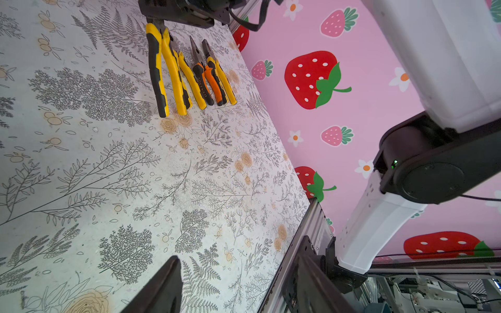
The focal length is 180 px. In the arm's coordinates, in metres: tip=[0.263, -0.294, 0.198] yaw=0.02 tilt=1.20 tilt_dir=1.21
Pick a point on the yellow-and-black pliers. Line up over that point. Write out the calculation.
Yellow-and-black pliers: pixel (160, 40)
Where the gripper would land: (138, 273)
Gap right in the image: about -0.077 m (measured in the arm's xy plane; from this camera angle, the point appears right of the landing spot)
Gap up in the image: about 0.260 m
Image right, in the arm's axes = (cos(yaw), sin(yaw)) = (cos(0.02), sin(0.02)) = (1.000, 0.020)
Image up, in the arm's axes = (-sin(yaw), cos(yaw)) = (-0.020, 1.000)
Move = gap right * image right + gap up * image up = -0.077 * (1.000, 0.020) + 0.260 * (-0.020, 1.000) = (-0.082, 0.258) m
Goal = tip + move = (0.263, -0.294) + (-0.082, 0.258) = (0.181, -0.036) m
Length of the move = sqrt((-0.082)^2 + 0.258^2) = 0.271 m
Lined up before moving (within 0.02 m)? 0.271 >= 0.02, so no
